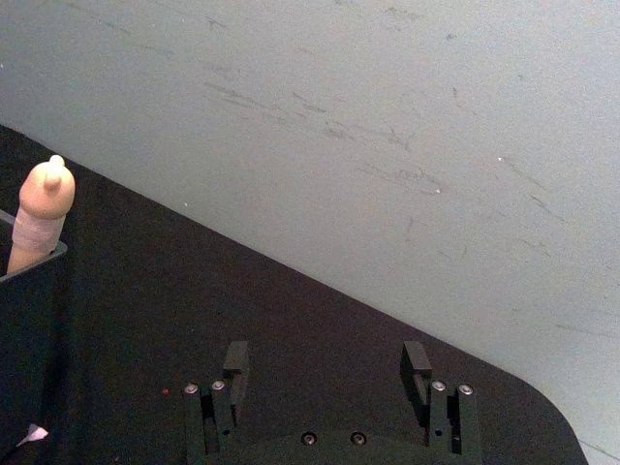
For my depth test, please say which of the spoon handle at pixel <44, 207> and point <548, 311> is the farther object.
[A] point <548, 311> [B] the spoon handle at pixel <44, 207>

[A]

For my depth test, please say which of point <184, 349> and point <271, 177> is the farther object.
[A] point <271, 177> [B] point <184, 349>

[A]

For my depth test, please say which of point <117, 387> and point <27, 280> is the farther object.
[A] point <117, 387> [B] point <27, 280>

[A]

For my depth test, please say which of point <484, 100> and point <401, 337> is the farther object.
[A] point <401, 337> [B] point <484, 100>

[A]

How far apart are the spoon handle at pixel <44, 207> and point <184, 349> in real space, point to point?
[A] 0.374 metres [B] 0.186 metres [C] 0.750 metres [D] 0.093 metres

[B]

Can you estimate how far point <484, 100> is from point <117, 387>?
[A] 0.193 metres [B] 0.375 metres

[B]

